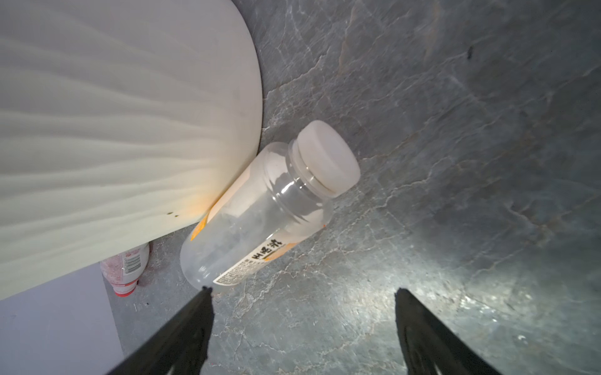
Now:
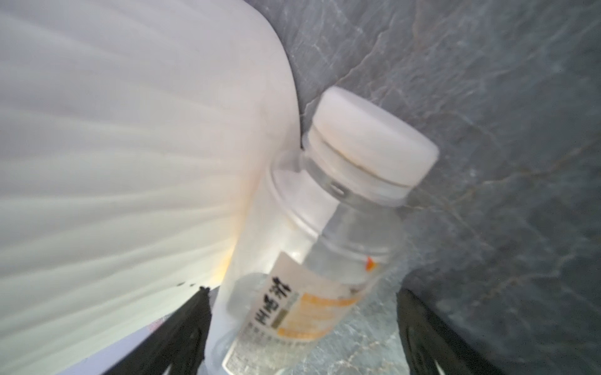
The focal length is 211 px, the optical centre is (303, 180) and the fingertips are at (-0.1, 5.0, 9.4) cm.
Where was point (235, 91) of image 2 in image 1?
[221, 81]
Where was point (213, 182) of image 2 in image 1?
[202, 143]
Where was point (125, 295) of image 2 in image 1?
[138, 213]
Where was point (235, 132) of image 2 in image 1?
[219, 109]
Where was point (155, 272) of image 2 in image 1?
[158, 199]
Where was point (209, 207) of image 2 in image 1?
[198, 159]
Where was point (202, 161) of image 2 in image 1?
[196, 128]
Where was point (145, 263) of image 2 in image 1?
[153, 192]
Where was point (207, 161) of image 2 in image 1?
[199, 128]
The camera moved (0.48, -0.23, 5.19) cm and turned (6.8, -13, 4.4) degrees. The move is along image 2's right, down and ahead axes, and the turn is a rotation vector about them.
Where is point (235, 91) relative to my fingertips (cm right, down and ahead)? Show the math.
Match in image 1: (221, 81)
Lens distortion: small
Without the rotation = (221, 81) rotated by (-6.8, 13, -4.4) degrees = (269, 119)
Disparity in x = 269 − 235 = 34 px
Pixels from centre = 269 − 303 = -34 px
Depth = (focal length × move right − pixels from centre × move ahead) ÷ disparity = (211 × 0.48 − (-34) × 5.19) ÷ 34 = (101.28 − (-176.46)) ÷ 34 = 277.74 ÷ 34 = 8.2 cm
Right of the camera ≈ -2.6 cm
Down from the camera ≈ -3.2 cm
Offset = (right, down, depth) − fingertips = (-2.6, -3.2, 8.2) − (-0.1, 5.0, 9.4) = (-2.5, -8.2, -1.2) cm
Is that point where the fingertips would close? no
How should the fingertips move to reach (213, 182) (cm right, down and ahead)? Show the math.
Match in image 1: (202, 143)
Lens distortion: small
Without the rotation = (202, 143) rotated by (-6.8, 13, -4.4) degrees = (255, 176)
Disparity in x = 255 − 213 = 42 px
Pixels from centre = 255 − 303 = -48 px
Depth = (focal length × move right − pixels from centre × move ahead) ÷ disparity = (211 × 0.48 − (-48) × 5.19) ÷ 42 = (101.28 − (-249.12)) ÷ 42 = 350.4 ÷ 42 = 8.3 cm
Right of the camera = (x − centre x) × depth ÷ focal length = (213 − 303) × 8.3 ÷ 211 = -3.5 cm
Down from the camera = (y − centre y) × depth ÷ focal length = (182 − 180) × 8.3 ÷ 211 = 0.1 cm
Offset = (right, down, depth) − fingertips = (-3.5, 0.1, 8.3) − (-0.1, 5.0, 9.4) = (-3.4, -4.9, -1.1) cm
Is that point where the fingertips would close? no
